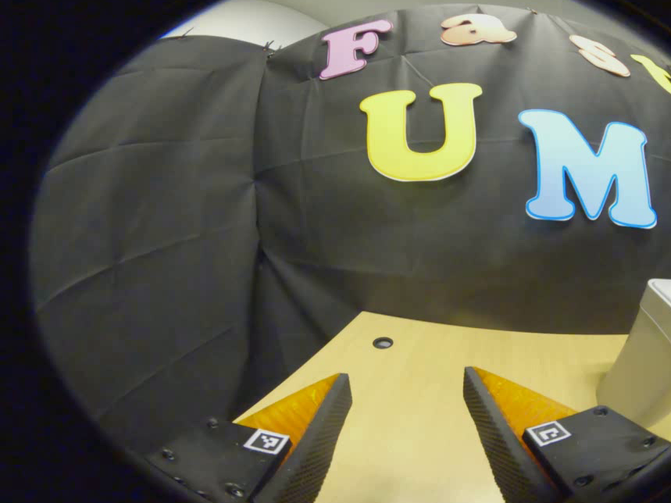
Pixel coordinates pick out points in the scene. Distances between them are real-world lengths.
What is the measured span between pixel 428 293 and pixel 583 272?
19.11 inches

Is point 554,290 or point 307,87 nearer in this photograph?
point 554,290

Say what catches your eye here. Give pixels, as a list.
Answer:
- bin (662, 351)

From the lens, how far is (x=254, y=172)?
3.228 ft

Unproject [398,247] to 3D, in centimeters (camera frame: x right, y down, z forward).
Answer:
(18.7, -1.3, 72.7)

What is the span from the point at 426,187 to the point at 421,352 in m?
0.524

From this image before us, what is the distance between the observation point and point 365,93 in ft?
2.221

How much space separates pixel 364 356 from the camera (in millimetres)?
638

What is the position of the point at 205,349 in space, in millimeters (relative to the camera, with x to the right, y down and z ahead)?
(-514, 392, 785)

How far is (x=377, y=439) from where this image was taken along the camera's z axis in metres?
0.350

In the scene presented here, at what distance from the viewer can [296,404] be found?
0.110 m

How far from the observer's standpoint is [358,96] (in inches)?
27.17

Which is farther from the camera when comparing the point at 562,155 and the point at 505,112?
the point at 505,112

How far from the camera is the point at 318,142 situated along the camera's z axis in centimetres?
80.0

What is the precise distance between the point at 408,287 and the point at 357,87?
795 millimetres

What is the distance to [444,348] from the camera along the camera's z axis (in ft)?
1.972

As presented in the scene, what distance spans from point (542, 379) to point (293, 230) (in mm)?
957

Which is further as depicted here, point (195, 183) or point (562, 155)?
point (195, 183)
